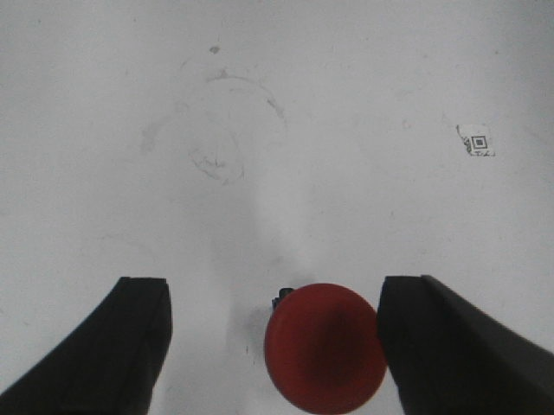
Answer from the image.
Input: Which sits further from the lens, the small square code sticker near (476, 141) or the red button near (325, 345)?
Options: the small square code sticker | the red button
Output: the small square code sticker
Input: Point (20, 379) or point (235, 225), farther from camera?
Options: point (235, 225) | point (20, 379)
Output: point (235, 225)
Input: If I'm looking through this camera, how far away is point (418, 203)?
Options: 11.9 centimetres | 22.6 centimetres | 6.2 centimetres
Output: 22.6 centimetres
Input: am i right that point (199, 252) is further from camera than point (451, 17)
Options: Yes | No
Output: No
Input: Compared with point (449, 21), is point (237, 233) farther from the camera?
Options: No | Yes
Output: No
